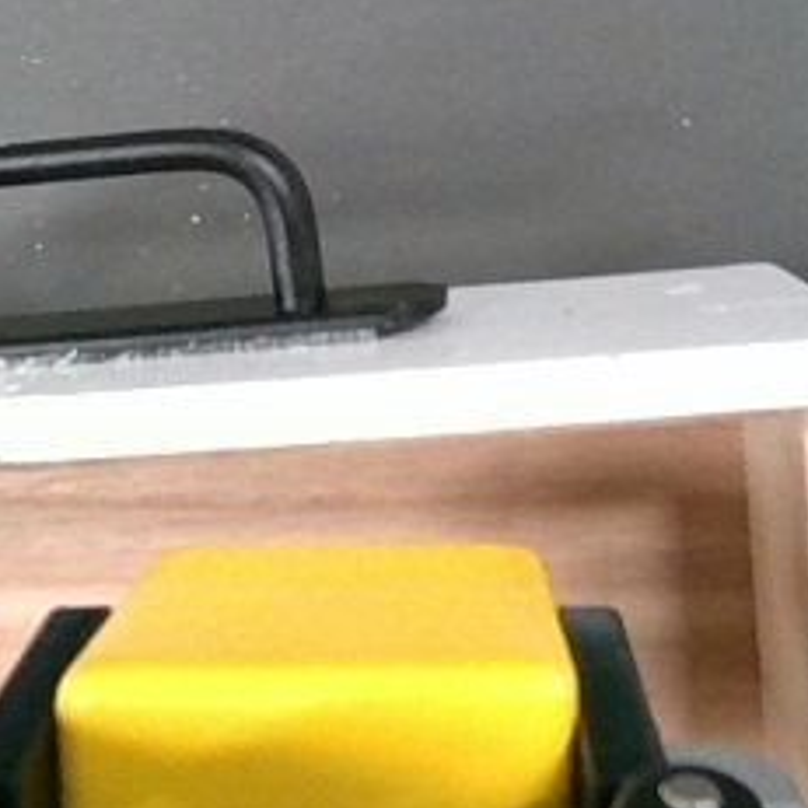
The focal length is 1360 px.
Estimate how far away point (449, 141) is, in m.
0.367
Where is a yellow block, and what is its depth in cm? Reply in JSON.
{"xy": [309, 736], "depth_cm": 12.7}
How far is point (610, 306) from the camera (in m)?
0.234
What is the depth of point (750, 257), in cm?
36.8
